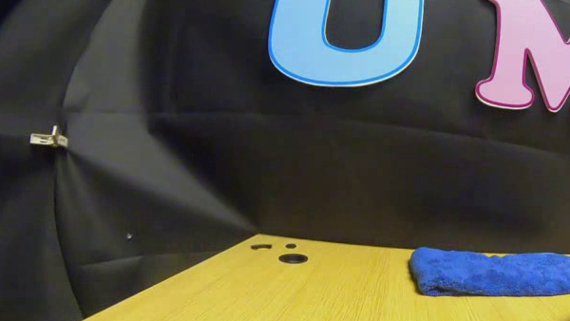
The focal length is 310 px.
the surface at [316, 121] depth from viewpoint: 56.6 centimetres.
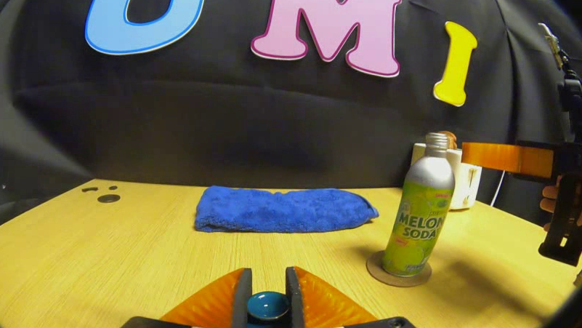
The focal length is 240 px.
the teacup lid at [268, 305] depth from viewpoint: 10.1 centimetres.
